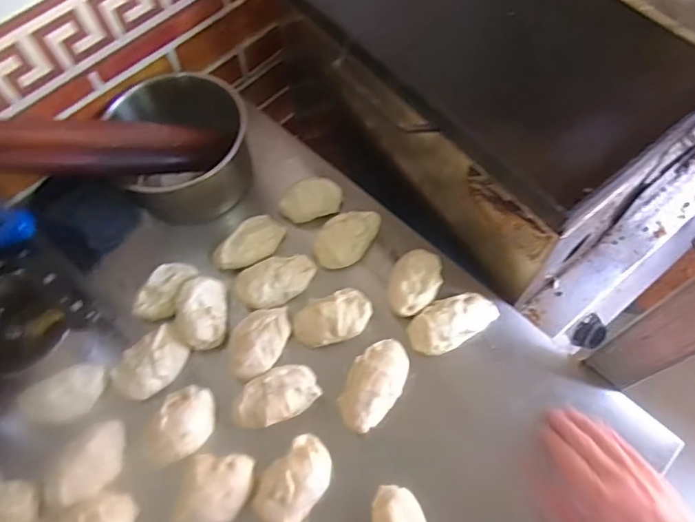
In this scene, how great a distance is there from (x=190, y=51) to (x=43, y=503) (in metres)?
0.609

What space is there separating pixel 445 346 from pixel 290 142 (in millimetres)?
413

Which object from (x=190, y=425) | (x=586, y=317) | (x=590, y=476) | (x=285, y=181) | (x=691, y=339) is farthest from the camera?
(x=285, y=181)

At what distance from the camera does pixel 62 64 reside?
0.624m

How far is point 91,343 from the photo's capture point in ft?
2.194

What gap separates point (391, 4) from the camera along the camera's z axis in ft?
2.175

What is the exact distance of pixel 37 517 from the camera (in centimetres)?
54.7

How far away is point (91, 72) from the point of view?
661mm

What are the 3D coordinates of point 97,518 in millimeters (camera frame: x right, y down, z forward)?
(-265, 273, 544)

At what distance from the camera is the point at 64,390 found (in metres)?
0.605

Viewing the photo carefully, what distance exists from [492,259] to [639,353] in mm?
198

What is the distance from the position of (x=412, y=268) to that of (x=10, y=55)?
0.521 metres

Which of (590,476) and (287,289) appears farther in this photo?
(287,289)

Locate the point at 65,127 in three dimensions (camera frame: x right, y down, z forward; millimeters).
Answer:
(-350, -166, 637)

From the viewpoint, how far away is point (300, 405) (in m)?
0.589

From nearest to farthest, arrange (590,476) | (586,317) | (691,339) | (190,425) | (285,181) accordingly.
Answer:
(691,339) → (590,476) → (190,425) → (586,317) → (285,181)

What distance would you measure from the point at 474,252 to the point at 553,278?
5.02 inches

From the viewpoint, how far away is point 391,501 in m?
0.537

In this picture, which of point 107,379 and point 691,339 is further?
point 107,379

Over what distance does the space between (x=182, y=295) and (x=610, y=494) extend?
1.682 ft

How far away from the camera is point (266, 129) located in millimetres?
799

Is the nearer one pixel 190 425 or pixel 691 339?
pixel 691 339

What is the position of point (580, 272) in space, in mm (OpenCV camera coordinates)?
(329, 16, 725)
